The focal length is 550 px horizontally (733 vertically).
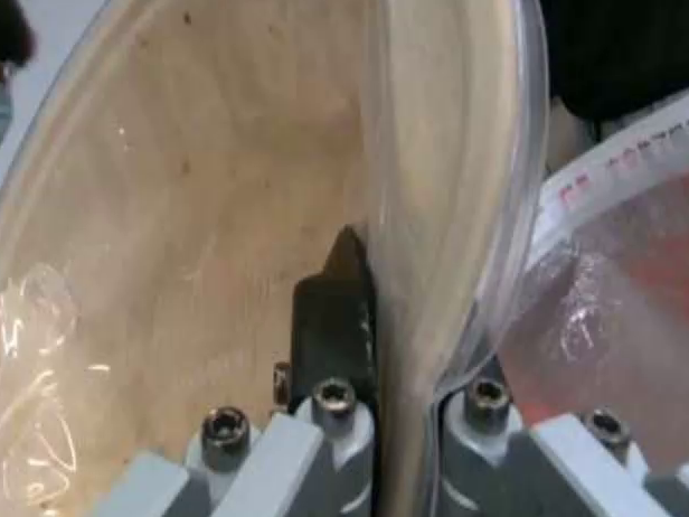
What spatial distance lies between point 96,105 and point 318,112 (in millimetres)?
83

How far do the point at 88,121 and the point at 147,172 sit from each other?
0.025 m

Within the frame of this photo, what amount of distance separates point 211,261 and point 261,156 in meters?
0.035

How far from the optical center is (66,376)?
0.195 m

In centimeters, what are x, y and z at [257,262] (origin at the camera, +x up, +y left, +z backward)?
(-0.1, 3.2, -20.0)

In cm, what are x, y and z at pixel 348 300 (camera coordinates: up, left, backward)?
(-0.7, -0.1, -12.4)

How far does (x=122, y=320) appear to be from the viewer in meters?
0.203

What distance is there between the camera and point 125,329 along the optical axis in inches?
8.00

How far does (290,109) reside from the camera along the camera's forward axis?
0.621 ft

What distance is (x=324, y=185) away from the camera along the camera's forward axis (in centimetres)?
19.0

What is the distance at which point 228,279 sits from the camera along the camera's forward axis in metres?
0.203

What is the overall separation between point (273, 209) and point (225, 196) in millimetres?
20

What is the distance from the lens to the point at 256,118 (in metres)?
0.194

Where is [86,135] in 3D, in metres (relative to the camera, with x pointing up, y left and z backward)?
(0.034, 0.095, -0.199)

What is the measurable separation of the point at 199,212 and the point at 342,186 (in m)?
0.057

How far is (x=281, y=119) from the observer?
191 mm

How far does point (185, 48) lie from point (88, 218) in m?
0.061

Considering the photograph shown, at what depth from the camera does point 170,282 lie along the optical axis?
205 millimetres
